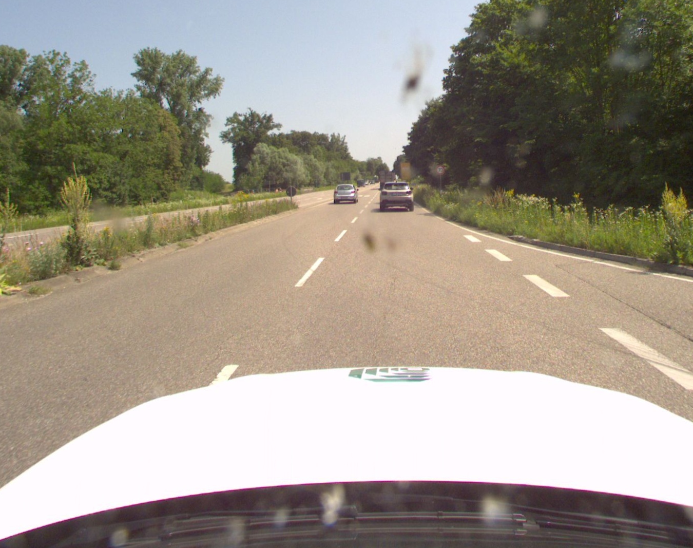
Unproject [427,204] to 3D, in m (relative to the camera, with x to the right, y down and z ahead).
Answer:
(4.74, -3.96, 28.38)

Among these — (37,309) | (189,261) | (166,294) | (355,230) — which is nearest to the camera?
(37,309)

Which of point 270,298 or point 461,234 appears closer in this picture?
point 270,298

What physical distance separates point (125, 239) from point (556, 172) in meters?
21.2

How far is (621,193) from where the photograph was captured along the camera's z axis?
60.4 feet

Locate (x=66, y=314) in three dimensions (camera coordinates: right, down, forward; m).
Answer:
(-3.33, 0.42, 6.43)

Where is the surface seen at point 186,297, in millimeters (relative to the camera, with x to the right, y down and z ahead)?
(-2185, 273, 7214)

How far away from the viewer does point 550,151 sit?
2677cm

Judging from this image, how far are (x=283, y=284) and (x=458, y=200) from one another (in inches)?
606

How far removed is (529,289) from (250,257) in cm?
594

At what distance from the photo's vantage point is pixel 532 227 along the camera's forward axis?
42.9ft

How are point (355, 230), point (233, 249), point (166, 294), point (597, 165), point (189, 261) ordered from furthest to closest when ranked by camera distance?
point (597, 165), point (355, 230), point (233, 249), point (189, 261), point (166, 294)

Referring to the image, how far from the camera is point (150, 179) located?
209 ft

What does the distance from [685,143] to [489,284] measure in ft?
42.8

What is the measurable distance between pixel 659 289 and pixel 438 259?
4.05 m

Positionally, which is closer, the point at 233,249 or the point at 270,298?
the point at 270,298

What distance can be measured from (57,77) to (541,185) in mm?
47030

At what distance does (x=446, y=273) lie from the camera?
27.8 ft

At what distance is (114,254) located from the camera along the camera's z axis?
993cm

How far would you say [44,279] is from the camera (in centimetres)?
807

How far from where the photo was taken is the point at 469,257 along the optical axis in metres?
10.2

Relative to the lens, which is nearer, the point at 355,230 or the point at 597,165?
the point at 355,230

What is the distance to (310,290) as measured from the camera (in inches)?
293
